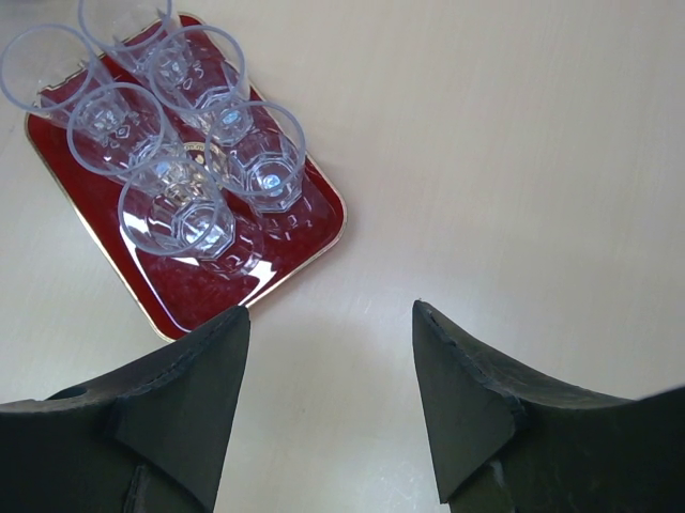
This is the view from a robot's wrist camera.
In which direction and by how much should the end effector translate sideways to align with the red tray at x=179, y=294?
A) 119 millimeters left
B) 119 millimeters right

A) 119 millimeters left

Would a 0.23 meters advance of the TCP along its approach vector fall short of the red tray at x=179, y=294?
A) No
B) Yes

A) No

